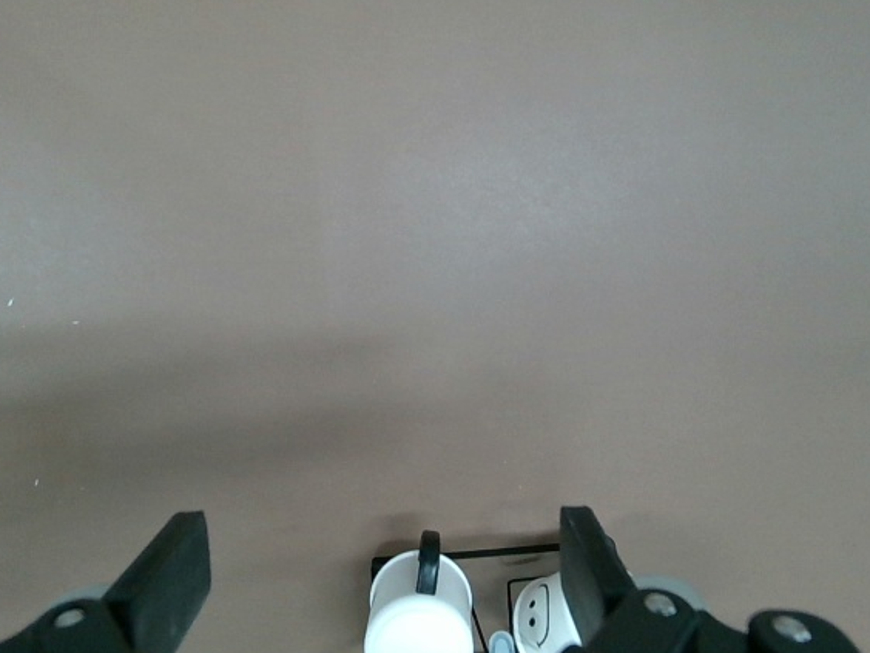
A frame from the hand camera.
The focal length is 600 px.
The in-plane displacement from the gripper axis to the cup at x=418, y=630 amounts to 0.3 inches to the right and 9.1 inches down.
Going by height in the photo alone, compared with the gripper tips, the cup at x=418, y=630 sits lower.
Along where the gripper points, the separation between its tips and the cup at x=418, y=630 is 10.8 inches.
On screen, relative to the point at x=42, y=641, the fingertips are higher.
